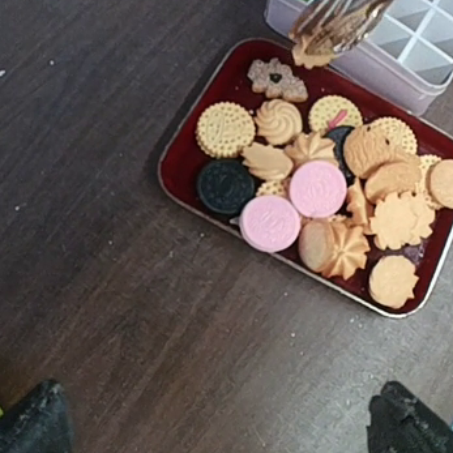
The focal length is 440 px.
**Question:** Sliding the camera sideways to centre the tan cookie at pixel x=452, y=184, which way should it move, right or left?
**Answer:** right

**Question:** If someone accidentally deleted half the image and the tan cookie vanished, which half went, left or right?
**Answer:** right

